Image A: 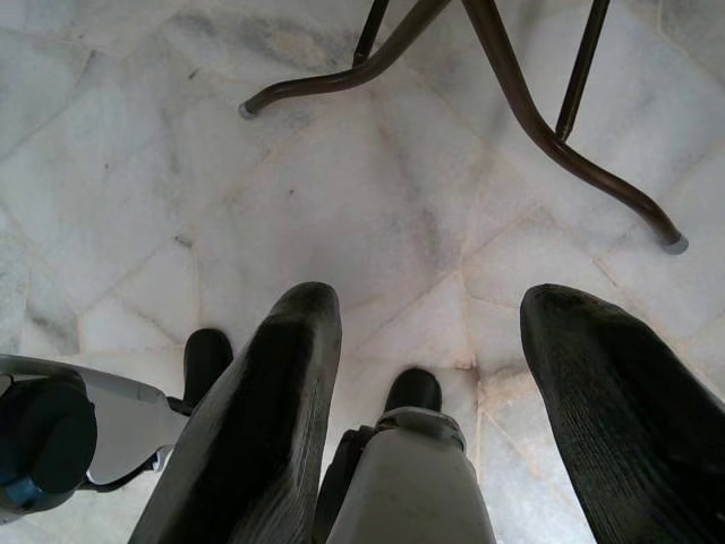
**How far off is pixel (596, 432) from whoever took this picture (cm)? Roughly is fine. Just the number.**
7

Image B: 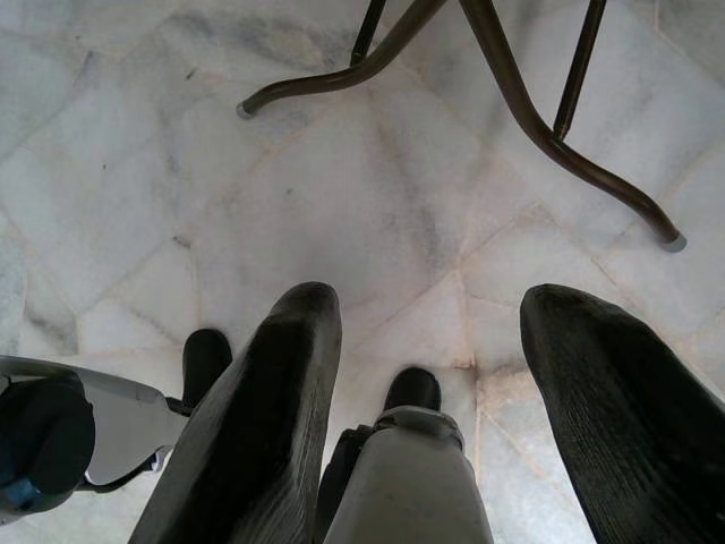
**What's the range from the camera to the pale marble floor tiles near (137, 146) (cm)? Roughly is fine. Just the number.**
73

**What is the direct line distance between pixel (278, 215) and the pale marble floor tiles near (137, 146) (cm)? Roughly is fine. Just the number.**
27

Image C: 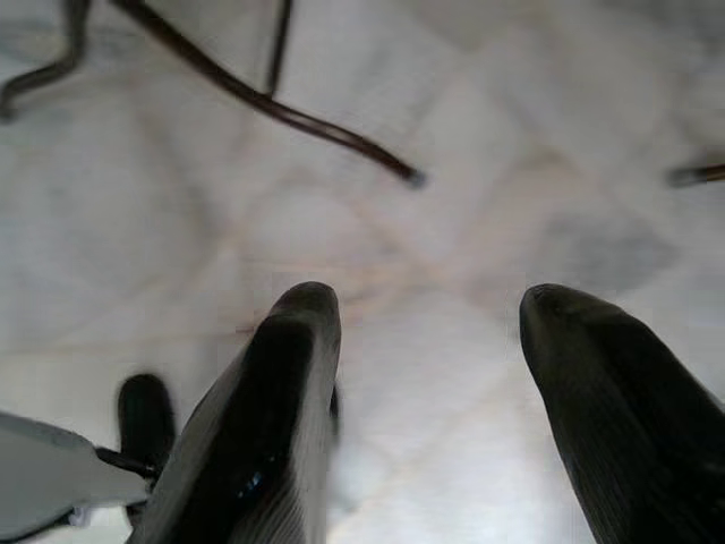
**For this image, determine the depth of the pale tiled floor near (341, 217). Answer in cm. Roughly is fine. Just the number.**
64

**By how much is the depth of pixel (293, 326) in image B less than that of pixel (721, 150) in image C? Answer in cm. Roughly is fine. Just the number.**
72

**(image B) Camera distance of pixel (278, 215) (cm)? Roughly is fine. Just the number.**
67

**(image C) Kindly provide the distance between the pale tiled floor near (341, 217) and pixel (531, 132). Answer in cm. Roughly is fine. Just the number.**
38

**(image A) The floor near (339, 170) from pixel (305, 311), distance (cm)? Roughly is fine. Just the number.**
61

